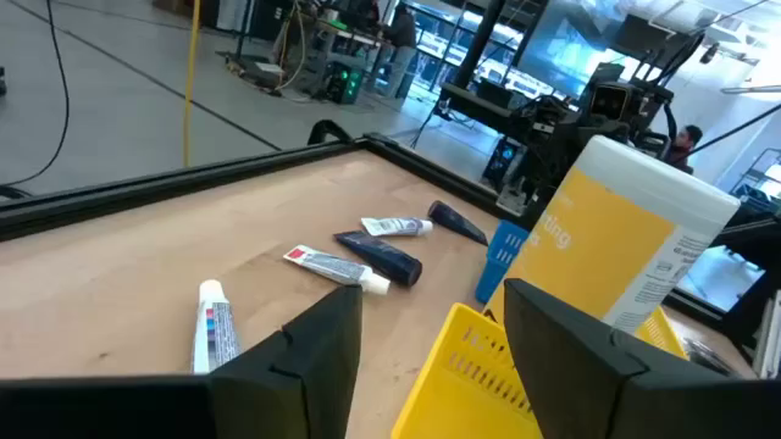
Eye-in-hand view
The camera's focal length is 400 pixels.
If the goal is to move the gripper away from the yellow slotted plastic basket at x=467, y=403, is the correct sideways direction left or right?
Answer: left
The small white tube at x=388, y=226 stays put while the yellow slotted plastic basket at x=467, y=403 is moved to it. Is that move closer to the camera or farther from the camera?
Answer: farther
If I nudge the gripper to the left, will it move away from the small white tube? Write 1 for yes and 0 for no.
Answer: 0
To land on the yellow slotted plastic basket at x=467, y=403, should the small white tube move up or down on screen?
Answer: down
